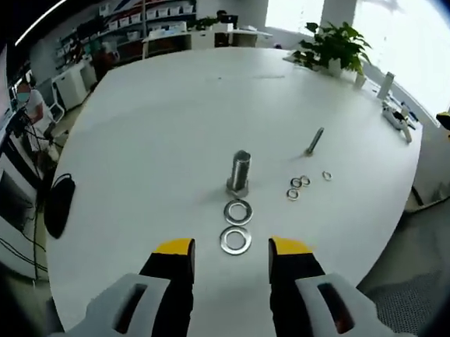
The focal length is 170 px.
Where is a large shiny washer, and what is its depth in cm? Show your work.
Position in the image: (233, 229)
Endpoints: (219, 240), (251, 240)
Span in pixels = 251 - 219 = 32 px
Physical span ≈ 3.6 cm
Depth = focal length * physical span / span in pixels = 170 * 3.6 / 32 = 19.1 cm
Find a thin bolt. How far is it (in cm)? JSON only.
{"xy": [311, 148], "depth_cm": 26.1}
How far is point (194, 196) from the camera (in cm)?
21.2
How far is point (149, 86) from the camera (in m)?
0.441
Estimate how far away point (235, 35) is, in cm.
292.2
